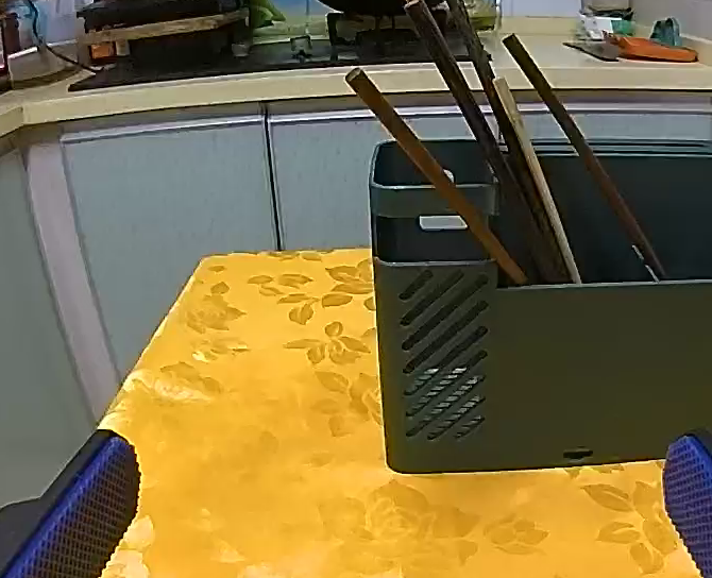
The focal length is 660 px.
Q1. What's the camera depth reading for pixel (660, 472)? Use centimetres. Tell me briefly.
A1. Depth: 32.6 centimetres.

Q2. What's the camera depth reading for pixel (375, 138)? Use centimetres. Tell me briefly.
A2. Depth: 100.8 centimetres.

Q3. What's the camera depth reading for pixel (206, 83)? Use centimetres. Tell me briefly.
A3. Depth: 98.1 centimetres.

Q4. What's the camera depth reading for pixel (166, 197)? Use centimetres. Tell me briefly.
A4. Depth: 106.3 centimetres.

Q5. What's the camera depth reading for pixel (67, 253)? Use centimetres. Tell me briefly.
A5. Depth: 112.2 centimetres.

